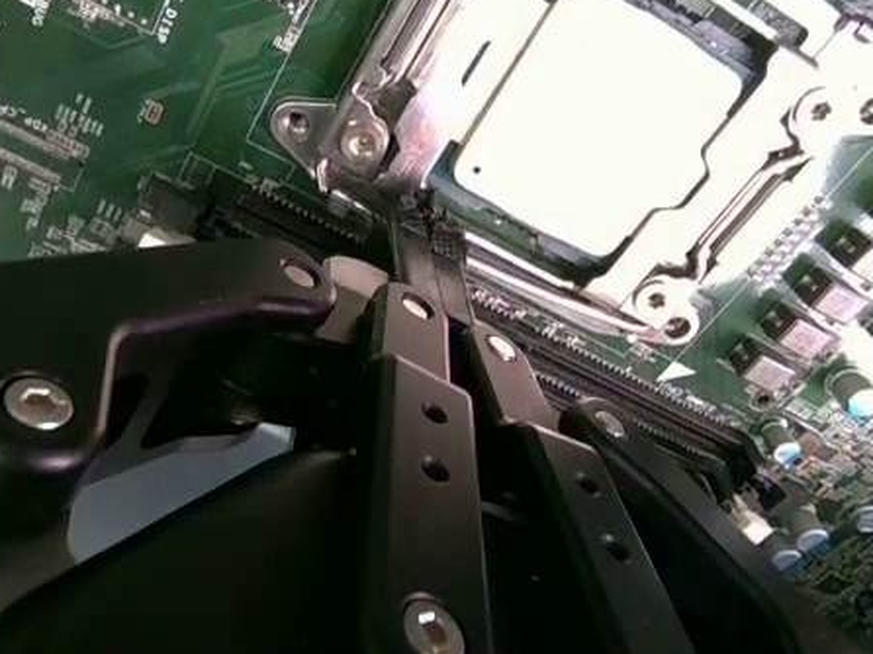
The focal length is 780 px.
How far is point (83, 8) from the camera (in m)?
0.14
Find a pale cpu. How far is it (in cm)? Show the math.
Pixel: (599, 98)
Endpoints: (534, 228), (669, 26)
Span in pixels = √((669 - 534)² + (228 - 26)²) = 243 px
Actual span ≈ 4.2 cm
Depth = focal length × actual span / span in pixels = 780 × 4.2 / 243 = 13.5 cm
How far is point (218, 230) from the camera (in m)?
0.15
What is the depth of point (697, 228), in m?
0.15
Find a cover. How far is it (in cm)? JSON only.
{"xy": [827, 87], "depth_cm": 13.8}
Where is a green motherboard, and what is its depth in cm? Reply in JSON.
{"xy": [120, 49], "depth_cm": 14.4}
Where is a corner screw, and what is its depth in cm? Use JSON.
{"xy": [361, 140], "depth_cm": 14.5}
